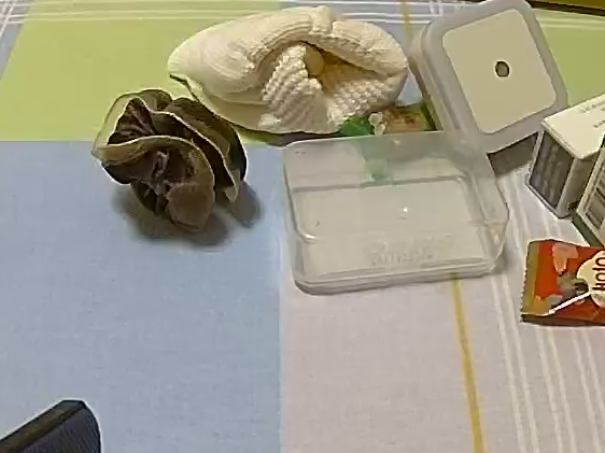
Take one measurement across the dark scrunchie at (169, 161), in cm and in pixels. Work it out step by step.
Physical span ≈ 6.5 cm
Edge pixels: (108, 109), (234, 200)
Span in the image = √((234 − 108)² + (200 − 109)²) = 155 px
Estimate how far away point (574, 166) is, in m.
0.33
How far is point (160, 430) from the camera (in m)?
0.27
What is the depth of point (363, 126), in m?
0.36
